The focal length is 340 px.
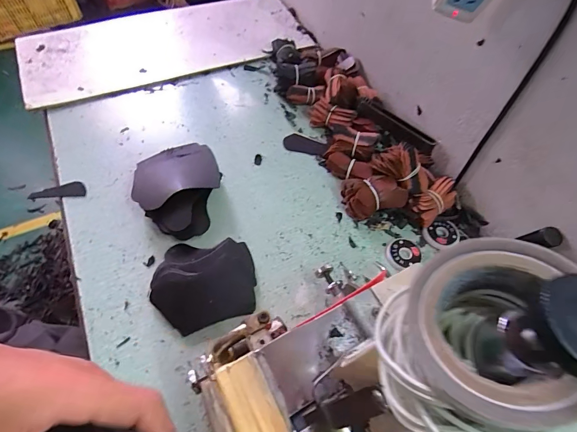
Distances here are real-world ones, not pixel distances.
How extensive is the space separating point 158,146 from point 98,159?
0.301 ft

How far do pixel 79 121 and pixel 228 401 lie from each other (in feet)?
1.72

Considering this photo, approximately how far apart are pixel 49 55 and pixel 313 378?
71.6 cm

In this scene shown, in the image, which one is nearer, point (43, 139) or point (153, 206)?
point (153, 206)

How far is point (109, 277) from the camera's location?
439 millimetres

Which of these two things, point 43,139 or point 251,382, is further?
point 43,139

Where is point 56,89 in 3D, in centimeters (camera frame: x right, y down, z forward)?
(-39.0, -21.2, 57.4)

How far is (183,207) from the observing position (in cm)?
46.0

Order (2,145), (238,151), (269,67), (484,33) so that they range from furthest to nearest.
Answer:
(2,145) → (269,67) → (238,151) → (484,33)

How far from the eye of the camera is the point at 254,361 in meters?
0.27

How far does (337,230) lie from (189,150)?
25.0cm

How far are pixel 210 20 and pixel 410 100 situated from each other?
0.46m

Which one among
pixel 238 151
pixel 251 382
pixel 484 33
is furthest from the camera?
pixel 238 151

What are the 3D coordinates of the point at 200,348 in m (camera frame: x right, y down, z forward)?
(-0.104, 0.156, 0.402)

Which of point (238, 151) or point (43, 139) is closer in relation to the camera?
point (238, 151)

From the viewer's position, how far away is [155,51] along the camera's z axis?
652 mm

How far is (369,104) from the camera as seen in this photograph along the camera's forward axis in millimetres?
573

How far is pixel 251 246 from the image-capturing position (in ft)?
1.56

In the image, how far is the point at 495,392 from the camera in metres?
0.08

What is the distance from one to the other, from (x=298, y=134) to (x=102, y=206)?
32.9cm

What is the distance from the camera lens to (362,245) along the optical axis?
0.49 metres

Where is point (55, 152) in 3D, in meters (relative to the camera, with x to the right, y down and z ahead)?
(-0.363, -0.098, 0.531)

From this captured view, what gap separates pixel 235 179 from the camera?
1.747 ft
